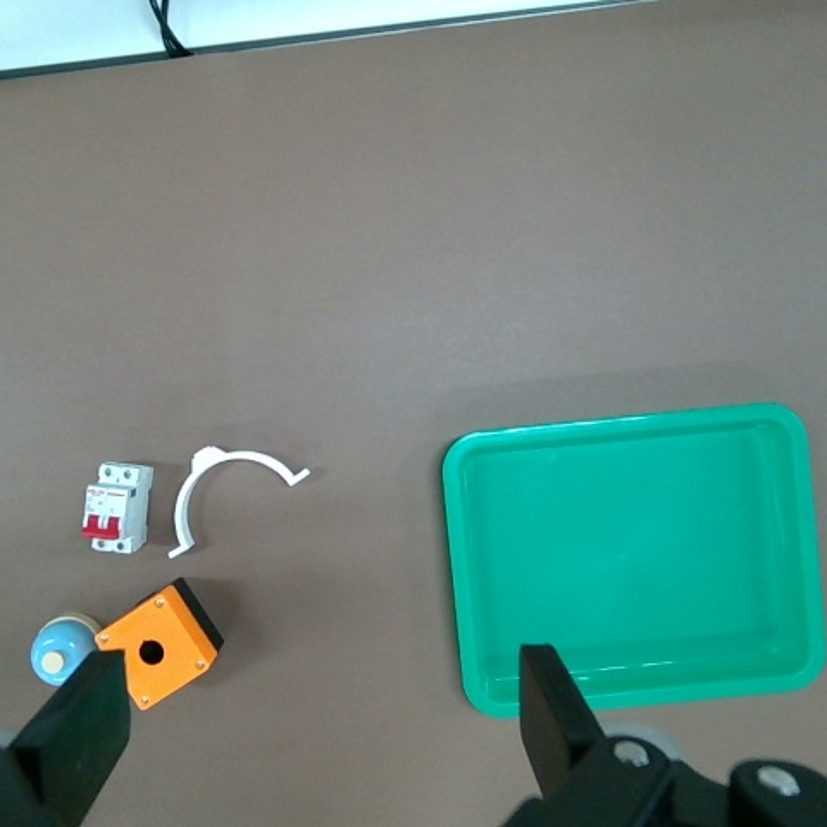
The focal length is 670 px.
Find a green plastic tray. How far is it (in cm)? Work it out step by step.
Pixel: (645, 543)
Endpoints: (454, 578), (816, 543)
Size in the image = sqrt((816 - 454)**2 + (578 - 543)**2) = 364 px
Actual size ~ 33.1 cm
Distance from the camera = focal length * actual size / size in the image = 670 * 33.1 / 364 = 60.9 cm
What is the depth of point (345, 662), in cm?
63.1
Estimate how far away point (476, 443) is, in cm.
60.7
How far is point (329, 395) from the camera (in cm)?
62.7
